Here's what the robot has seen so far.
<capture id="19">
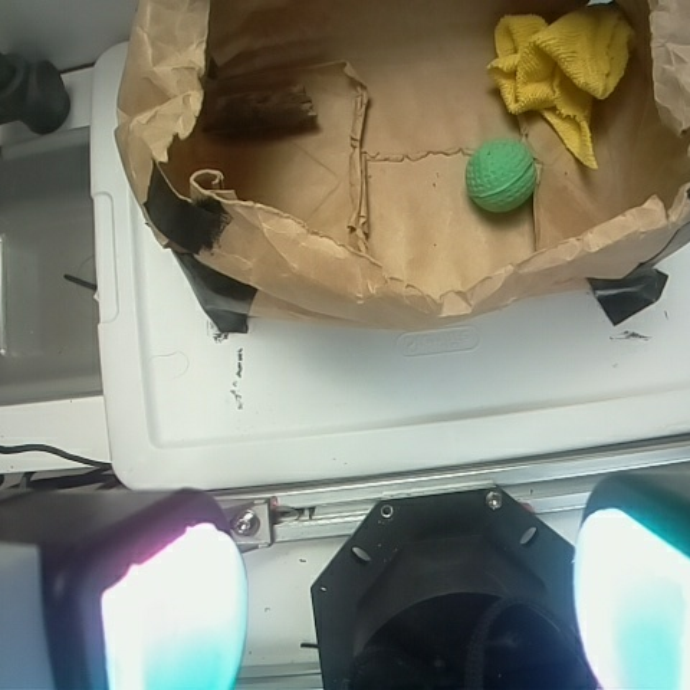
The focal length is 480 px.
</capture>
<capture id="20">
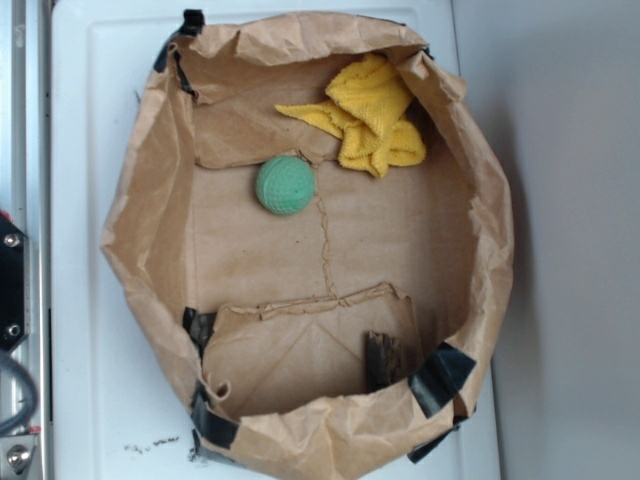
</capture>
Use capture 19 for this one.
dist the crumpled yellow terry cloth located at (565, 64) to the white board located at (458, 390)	7.6 inches.
